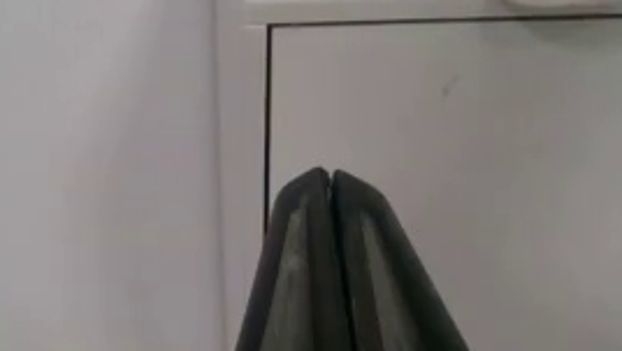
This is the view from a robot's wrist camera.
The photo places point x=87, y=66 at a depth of 52.9 cm.
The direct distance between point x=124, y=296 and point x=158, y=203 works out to 10.7 cm.
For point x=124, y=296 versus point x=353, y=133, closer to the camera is point x=353, y=133.
